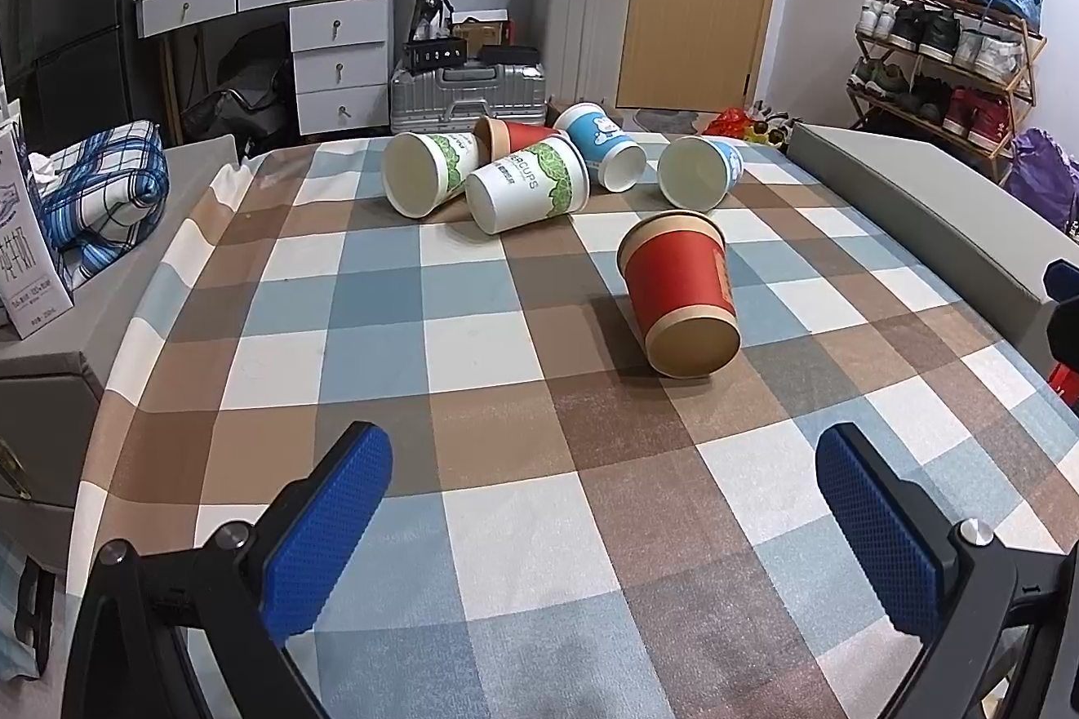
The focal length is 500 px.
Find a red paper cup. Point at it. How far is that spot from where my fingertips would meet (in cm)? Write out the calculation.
Where the fingertips would meet: pixel (603, 417), depth ≈ 13.1 cm
Red paper cup: pixel (673, 256), depth ≈ 28.7 cm
Forward = object depth - fingertip depth = 28.7 - 13.1 = 15.6 cm
Right of the fingertips ≈ 4.0 cm
Down from the fingertips ≈ -5.2 cm
Straight-line distance = √(forward² + right² + down²) = √(15.6² + 4.0² + (-5.2)²) = 16.9 cm
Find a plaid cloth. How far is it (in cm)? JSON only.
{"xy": [605, 570], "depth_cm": 18.6}
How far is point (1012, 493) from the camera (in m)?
0.22
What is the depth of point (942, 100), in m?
1.26
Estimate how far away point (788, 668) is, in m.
0.15
